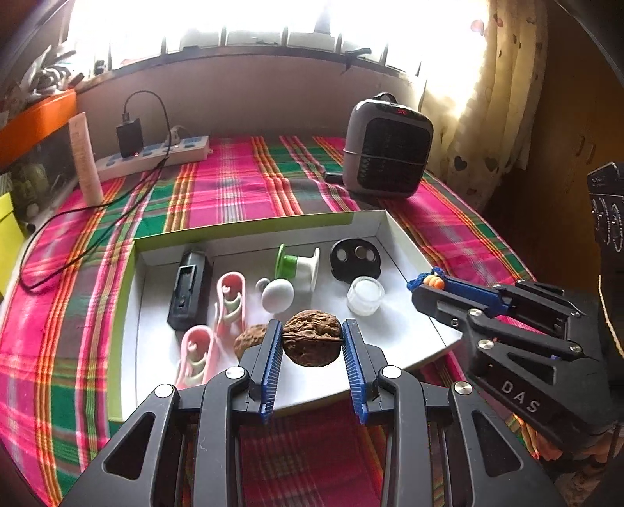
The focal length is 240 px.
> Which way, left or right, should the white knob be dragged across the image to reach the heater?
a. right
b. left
a
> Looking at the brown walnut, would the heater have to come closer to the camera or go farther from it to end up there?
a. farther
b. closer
b
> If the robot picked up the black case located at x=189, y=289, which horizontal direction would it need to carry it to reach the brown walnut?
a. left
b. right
b
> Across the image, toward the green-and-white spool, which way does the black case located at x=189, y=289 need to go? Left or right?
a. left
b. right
b
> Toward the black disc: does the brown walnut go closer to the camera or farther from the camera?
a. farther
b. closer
a
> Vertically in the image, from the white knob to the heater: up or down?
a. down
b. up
b
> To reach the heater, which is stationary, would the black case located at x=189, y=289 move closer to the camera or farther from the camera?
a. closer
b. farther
b
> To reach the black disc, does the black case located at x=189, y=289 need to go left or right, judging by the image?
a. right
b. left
a
